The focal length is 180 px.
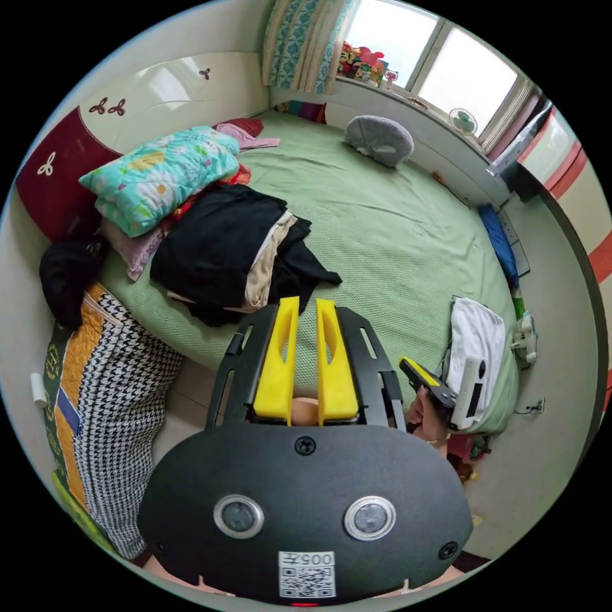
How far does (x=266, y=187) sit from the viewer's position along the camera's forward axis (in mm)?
628

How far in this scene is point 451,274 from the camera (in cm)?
65.7

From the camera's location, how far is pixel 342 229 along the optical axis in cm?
60.0

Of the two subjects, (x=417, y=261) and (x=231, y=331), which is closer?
(x=231, y=331)

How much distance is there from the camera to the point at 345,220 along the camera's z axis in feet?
2.029

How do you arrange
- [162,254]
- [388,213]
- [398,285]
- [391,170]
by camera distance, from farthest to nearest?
[391,170] > [388,213] > [398,285] > [162,254]

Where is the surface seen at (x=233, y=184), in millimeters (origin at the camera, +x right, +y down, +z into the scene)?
(-287, -477, 543)

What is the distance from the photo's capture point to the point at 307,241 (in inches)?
21.76

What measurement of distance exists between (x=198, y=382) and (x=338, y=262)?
912mm

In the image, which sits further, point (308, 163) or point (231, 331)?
point (308, 163)

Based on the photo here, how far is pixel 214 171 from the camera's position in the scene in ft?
1.514

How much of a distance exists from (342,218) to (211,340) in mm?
604

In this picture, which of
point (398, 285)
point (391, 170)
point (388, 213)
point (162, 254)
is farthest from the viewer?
point (391, 170)

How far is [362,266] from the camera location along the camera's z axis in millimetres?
573

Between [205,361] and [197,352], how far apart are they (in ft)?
0.110

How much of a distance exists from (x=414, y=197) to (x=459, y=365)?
0.966m

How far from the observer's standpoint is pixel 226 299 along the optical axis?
1.291 ft

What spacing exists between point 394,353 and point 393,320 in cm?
10.6

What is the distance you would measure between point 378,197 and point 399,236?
0.250 m

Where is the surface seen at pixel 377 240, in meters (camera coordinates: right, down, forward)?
(0.262, -0.268, 0.619)

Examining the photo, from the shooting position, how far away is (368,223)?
2.105ft

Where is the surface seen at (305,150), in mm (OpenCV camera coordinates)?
(-17, -920, 781)

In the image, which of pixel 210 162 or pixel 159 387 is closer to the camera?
pixel 210 162
